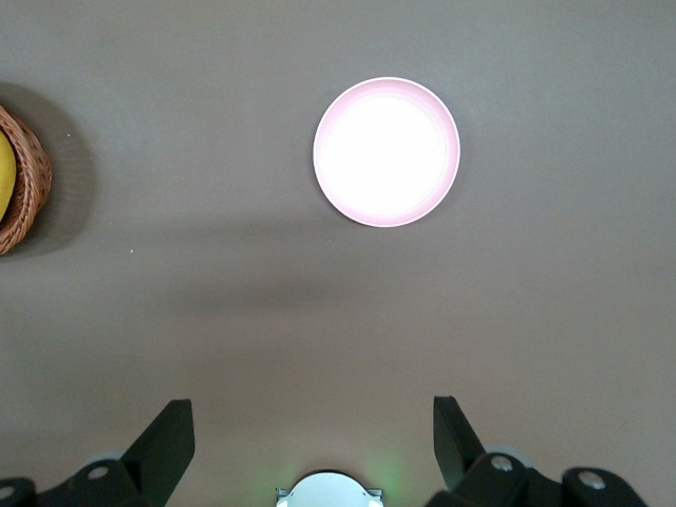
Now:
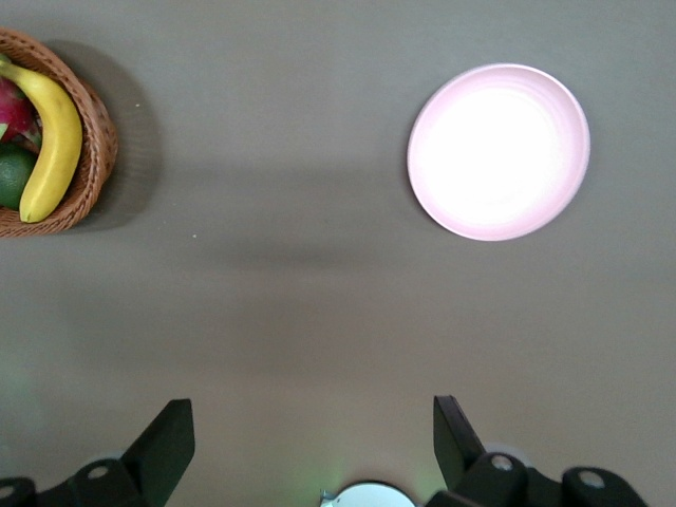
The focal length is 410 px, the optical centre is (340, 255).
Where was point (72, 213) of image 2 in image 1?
[8, 237]
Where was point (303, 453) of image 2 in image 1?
[254, 452]
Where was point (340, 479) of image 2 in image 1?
[293, 473]
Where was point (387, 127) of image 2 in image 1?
[294, 137]
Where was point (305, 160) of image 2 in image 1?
[226, 172]
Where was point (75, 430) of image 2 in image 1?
[22, 464]
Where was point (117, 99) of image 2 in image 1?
[49, 132]
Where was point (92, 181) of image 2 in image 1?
[27, 205]
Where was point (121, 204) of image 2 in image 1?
[59, 228]
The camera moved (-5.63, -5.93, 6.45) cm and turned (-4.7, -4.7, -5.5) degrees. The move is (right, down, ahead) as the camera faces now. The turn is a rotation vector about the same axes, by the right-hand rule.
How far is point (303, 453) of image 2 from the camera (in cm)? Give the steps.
Match in image 1: (254, 452)
Lens distortion: small
Without the rotation = (254, 452) rotated by (4.7, 4.7, 5.5) degrees = (275, 403)
Parallax in y = 403 − 453 = -50 px
Pixels from centre = 403 − 255 = 148 px
Depth = (focal length × move down − pixels from centre × move ahead) ÷ parallax = (410 × (-5.93) − 148 × 6.45) ÷ (-50) = (-2431.3 − 954.6) ÷ (-50) = -3385.9 ÷ (-50) = 67.7 cm
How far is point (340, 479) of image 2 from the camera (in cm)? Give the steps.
Match in image 1: (293, 473)
Lens distortion: small
Without the rotation = (293, 473) rotated by (4.7, 4.7, 5.5) degrees = (310, 427)
Parallax in y = 427 − 479 = -52 px
Pixels from centre = 427 − 255 = 172 px
Depth = (focal length × move down − pixels from centre × move ahead) ÷ parallax = (410 × (-5.93) − 172 × 6.45) ÷ (-52) = (-2431.3 − 1109.4) ÷ (-52) = -3540.7 ÷ (-52) = 68.1 cm
